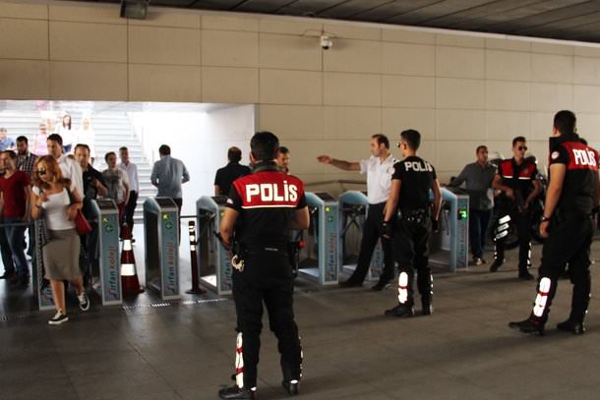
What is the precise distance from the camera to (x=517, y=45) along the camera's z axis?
1329cm

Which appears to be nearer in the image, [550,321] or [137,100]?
[550,321]

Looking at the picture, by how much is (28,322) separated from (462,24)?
8663 millimetres

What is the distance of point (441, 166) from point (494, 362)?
7.39 metres

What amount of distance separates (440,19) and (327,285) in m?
5.43

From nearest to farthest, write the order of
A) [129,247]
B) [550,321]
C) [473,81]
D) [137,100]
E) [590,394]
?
[590,394]
[550,321]
[129,247]
[137,100]
[473,81]

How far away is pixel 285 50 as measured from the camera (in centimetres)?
1130

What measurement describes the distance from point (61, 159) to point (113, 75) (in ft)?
9.03

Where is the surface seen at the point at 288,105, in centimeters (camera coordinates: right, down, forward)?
(-18, -147, 1138)

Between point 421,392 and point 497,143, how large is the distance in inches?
357

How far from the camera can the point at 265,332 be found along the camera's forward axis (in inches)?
253

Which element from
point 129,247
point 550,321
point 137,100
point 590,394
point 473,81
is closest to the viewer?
point 590,394

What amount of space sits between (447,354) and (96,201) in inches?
162

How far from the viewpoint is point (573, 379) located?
5.17 m

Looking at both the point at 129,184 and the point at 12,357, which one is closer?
the point at 12,357

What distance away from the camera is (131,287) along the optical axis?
821 cm

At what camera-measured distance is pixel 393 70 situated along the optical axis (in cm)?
1215

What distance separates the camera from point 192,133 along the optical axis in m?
14.0

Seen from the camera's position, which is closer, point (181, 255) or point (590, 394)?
point (590, 394)

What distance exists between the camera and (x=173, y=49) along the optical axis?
34.4ft

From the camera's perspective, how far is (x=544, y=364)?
5538mm

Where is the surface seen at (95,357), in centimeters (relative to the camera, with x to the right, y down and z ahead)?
(-162, 125, 572)

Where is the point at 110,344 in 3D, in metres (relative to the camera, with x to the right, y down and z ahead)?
(-1.60, 1.22, 6.10)
